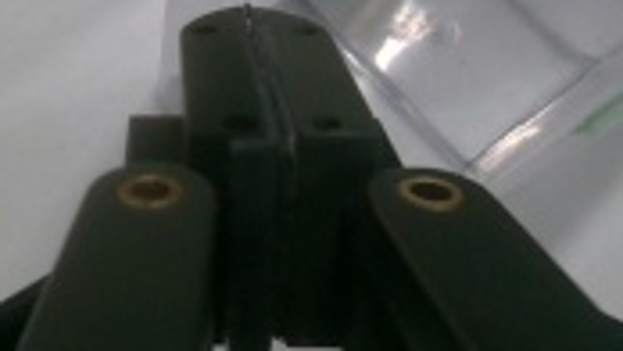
**Which is closer to where the photo was taken from, pixel (80,316) or pixel (141,8)?**
pixel (80,316)

**What's the spatial distance between pixel (578,195) and pixel (141,8)? I need it in cm.**
10.0

**Range to pixel (248,263)? I need it in cm.**
8.9

**Need depth of pixel (395,277) from the camera. I need it in cm.**
7.6

**Taking depth into account, what's the distance between pixel (230,137) and pixel (230,119)? I need it in cm.**
0.4

**Would you say pixel (230,137) or pixel (578,195) is farther from the camera?**
pixel (578,195)

